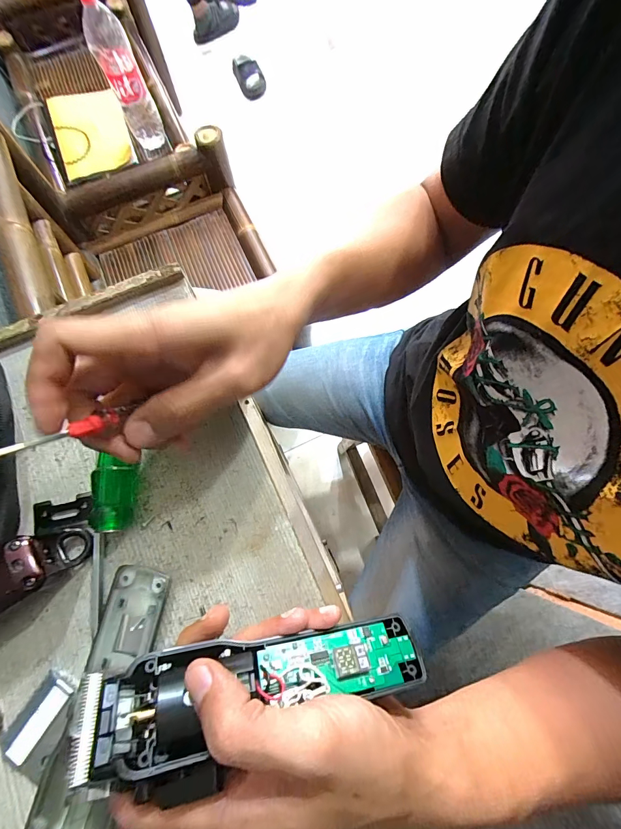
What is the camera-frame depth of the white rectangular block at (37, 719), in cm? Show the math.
Edge pixels: (65, 676), (6, 760)
Actual size parallel to the image plane: about 6.0 cm
Size in pixels = sqrt((65 - 6)^2 + (760 - 676)^2) = 103 px
Focal length: about 360 px
Depth = focal length * actual size / size in pixels = 360 * 6.0 / 103 = 21.0 cm
